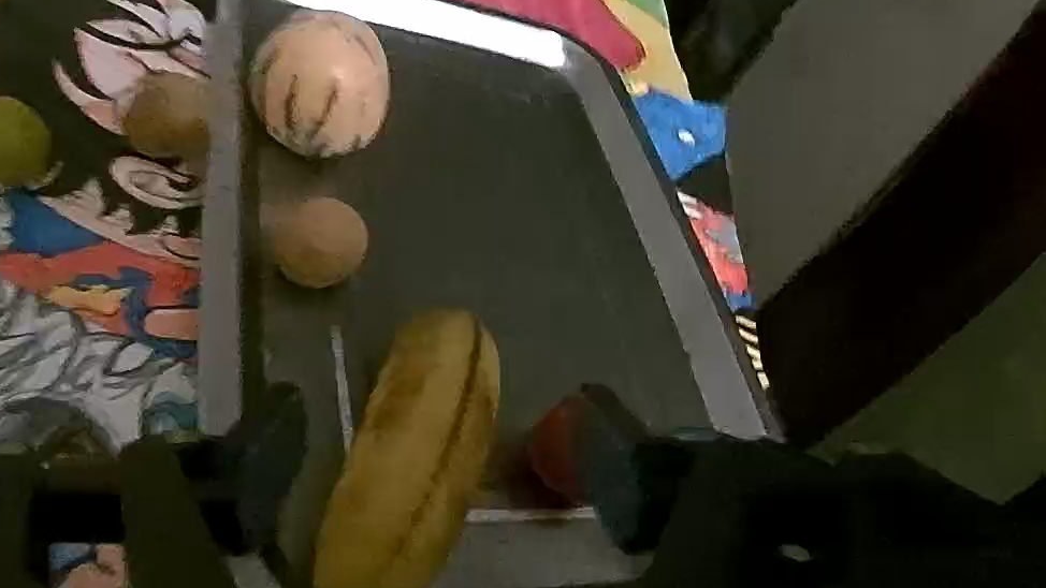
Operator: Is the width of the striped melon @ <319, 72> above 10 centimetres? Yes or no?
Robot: No.
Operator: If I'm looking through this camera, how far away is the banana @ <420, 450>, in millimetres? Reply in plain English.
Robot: The camera is separated from the banana @ <420, 450> by 172 millimetres.
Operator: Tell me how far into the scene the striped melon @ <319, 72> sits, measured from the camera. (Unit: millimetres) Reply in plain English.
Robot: In camera coordinates, the striped melon @ <319, 72> has a depth of 262 millimetres.
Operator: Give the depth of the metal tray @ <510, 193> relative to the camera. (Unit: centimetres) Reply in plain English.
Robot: In camera coordinates, the metal tray @ <510, 193> has a depth of 32.4 centimetres.
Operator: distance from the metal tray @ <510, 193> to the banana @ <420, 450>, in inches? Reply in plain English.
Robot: The metal tray @ <510, 193> and the banana @ <420, 450> are 6.6 inches apart.
